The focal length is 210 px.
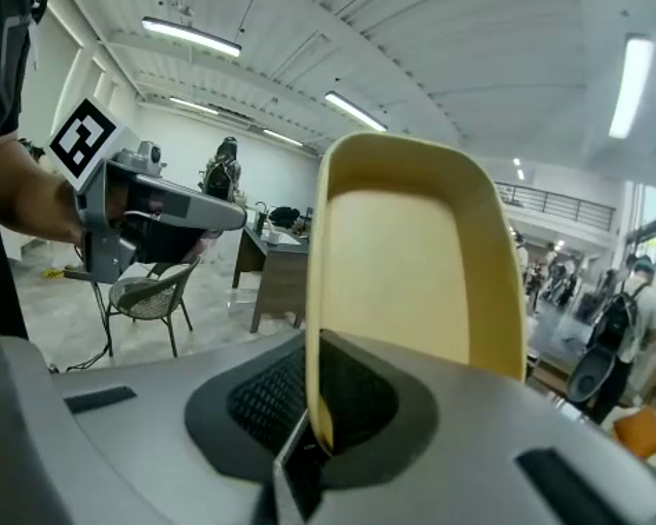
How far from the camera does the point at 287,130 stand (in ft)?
15.10

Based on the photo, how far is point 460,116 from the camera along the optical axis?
2188 mm

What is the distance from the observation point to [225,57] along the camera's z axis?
195.5cm

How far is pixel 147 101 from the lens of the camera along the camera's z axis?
320.6cm

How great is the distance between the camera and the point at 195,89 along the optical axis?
9.850 feet

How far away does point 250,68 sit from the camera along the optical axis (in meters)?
2.22

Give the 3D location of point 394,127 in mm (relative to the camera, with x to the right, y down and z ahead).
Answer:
(1241, -2412, 3254)

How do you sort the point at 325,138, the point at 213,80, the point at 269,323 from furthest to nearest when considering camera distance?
1. the point at 325,138
2. the point at 213,80
3. the point at 269,323

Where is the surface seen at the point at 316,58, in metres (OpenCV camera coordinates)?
(-0.109, -2.417, 1.814)

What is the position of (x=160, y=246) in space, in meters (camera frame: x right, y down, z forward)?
(-0.166, -0.011, 0.175)

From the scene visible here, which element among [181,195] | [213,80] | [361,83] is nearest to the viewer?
[181,195]

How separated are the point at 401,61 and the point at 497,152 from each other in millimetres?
2046

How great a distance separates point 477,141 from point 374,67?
2116 mm

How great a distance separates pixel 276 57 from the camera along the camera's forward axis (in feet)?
6.19

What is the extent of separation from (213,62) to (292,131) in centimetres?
279.0

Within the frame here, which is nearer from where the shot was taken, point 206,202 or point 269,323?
point 206,202

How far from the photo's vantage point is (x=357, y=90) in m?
2.37

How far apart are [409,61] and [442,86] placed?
0.53 meters

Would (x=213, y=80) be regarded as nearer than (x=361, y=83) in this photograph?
No

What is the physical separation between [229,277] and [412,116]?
3.47 m

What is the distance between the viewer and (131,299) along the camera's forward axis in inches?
30.08

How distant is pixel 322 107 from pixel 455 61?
2.49m

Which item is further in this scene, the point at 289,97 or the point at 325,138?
the point at 325,138
